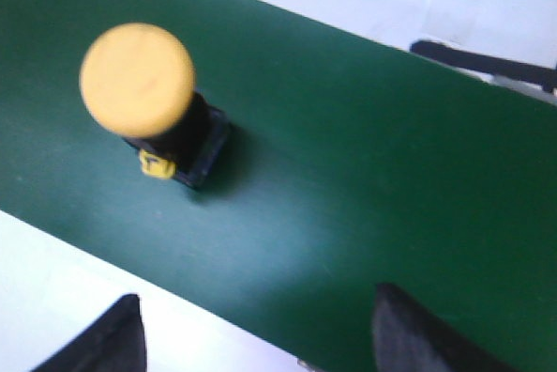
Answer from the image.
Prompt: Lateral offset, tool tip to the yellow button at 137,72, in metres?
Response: Left by 0.037 m

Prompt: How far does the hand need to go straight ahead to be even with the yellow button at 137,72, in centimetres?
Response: About 4.2 cm

